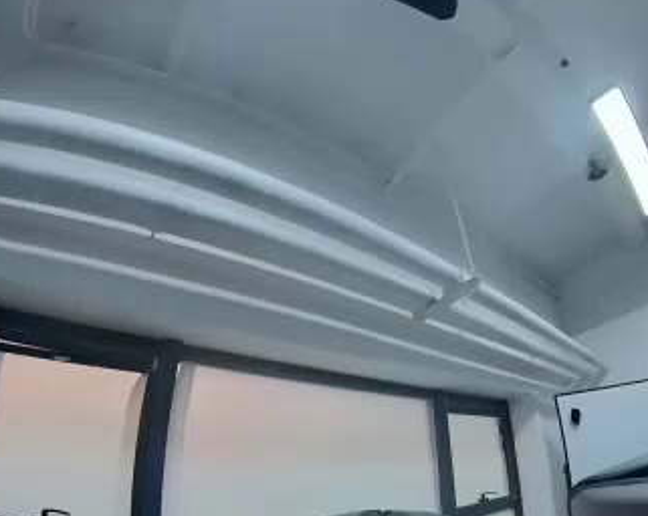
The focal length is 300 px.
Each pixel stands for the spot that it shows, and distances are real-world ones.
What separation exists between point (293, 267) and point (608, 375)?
316.1cm

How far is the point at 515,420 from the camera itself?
1.983 m

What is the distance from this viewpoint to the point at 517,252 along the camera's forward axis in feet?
8.687

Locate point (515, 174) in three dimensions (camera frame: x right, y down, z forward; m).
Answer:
(1.370, -0.711, 2.063)

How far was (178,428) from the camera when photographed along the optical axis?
3.824 ft

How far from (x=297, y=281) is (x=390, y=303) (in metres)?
0.501

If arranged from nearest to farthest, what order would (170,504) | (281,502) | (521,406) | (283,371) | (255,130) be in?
(170,504) < (281,502) < (283,371) < (255,130) < (521,406)

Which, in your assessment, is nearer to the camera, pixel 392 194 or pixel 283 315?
pixel 283 315

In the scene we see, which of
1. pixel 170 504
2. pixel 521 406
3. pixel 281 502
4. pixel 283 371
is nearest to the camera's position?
pixel 170 504

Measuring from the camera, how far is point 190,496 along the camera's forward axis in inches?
39.80

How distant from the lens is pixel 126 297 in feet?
3.732

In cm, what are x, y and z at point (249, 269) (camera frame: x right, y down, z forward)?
(-32.8, 4.2, 137.9)

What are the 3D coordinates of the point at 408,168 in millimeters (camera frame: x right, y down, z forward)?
(562, -642, 2126)

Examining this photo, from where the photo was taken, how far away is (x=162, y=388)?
1156mm

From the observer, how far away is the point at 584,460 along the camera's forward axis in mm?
1366

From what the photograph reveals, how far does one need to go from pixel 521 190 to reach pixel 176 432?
2.738m

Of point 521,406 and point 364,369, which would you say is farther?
point 521,406

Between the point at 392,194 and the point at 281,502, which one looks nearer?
the point at 281,502

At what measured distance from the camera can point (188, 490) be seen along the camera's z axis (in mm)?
1022

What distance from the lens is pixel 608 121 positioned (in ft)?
4.518

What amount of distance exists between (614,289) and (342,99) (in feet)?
10.567

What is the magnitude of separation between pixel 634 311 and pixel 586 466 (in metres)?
1.837

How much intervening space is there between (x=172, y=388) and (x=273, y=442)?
54.1cm
